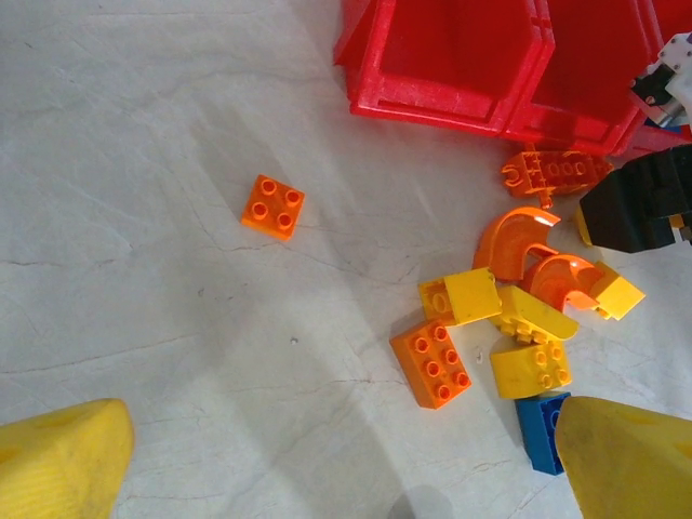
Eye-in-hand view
In standard pixel coordinates, does the blue brick @ (539, 411) have a larger x-coordinate than the orange brick @ (275, 204)?
Answer:
yes
With the camera turned upside down around its lens axis, which side of the orange brick @ (275, 204) would the blue brick @ (539, 411) be on, left or right?
Answer:
left
